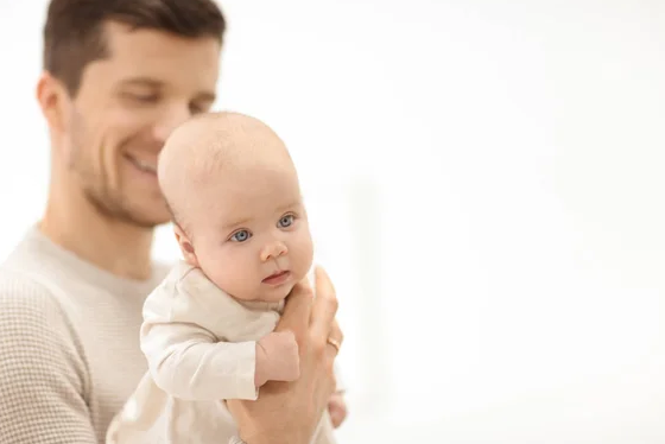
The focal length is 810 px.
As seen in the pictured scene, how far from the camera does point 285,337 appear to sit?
0.84 m

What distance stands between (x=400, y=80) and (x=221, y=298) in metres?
2.01

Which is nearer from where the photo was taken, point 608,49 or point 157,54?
point 157,54

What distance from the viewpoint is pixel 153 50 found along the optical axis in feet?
3.96

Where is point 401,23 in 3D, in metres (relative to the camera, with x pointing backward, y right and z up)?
(-2.75, 0.24, 0.67)

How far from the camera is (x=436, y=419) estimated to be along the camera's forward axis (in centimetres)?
243

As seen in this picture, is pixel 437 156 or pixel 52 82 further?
pixel 437 156

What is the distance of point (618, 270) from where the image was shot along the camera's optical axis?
8.37 ft

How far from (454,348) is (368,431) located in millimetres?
432

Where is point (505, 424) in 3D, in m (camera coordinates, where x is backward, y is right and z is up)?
(-2.22, 0.47, -0.55)

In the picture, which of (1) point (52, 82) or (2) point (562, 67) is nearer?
(1) point (52, 82)

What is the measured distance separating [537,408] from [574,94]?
3.37ft

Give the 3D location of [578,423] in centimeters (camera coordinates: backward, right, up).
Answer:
(-208, 63, -52)

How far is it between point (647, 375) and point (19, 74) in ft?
6.79

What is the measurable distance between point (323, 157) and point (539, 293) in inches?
32.7

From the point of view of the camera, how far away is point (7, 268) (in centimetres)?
117

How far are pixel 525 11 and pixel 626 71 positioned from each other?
0.38m

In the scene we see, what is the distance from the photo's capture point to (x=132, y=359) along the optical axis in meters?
1.20

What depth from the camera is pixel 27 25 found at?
255cm

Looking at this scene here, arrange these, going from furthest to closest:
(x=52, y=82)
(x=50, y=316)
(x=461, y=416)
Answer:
(x=461, y=416) → (x=52, y=82) → (x=50, y=316)

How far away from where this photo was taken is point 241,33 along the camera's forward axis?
271 centimetres

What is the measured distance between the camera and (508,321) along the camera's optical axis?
2638 millimetres

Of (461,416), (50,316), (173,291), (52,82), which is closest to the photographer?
(173,291)
